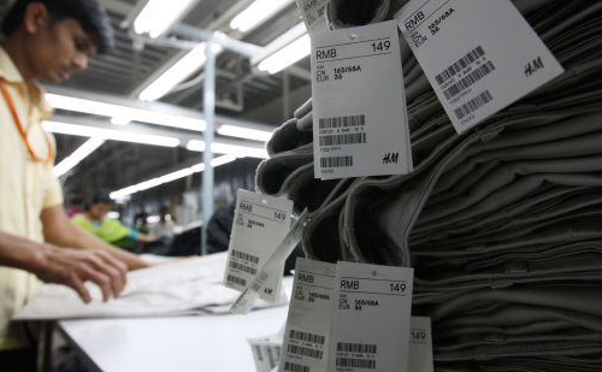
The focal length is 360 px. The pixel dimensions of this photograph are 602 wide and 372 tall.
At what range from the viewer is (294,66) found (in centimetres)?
392

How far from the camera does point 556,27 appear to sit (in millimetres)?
253

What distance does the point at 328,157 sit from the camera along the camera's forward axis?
0.31 m

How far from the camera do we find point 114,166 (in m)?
9.54

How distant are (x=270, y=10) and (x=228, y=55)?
2.57 m

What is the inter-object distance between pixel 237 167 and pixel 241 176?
30 centimetres

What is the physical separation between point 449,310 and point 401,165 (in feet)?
0.54

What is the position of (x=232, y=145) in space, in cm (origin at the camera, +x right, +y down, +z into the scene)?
(-71, -43, 371)

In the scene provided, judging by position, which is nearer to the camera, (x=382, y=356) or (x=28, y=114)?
(x=382, y=356)

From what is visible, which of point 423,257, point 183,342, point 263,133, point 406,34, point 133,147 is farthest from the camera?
point 133,147

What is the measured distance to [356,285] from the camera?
1.06 ft

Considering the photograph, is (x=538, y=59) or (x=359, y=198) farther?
(x=359, y=198)

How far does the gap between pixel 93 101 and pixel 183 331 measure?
1854mm

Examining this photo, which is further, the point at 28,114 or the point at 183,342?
the point at 28,114

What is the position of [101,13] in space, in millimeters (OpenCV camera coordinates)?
(-662, -574, 1160)

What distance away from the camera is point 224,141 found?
3.68 metres

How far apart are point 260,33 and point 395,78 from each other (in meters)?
3.47

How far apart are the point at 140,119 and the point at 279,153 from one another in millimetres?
2390

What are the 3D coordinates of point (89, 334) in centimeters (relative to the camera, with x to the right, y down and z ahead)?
(-42, 29, 73)

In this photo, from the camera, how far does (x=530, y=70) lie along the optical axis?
0.23 m

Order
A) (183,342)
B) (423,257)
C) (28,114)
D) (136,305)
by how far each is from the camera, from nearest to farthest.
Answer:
(423,257), (183,342), (136,305), (28,114)

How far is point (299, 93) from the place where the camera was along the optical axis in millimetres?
4753

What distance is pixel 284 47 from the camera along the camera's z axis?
1613 mm
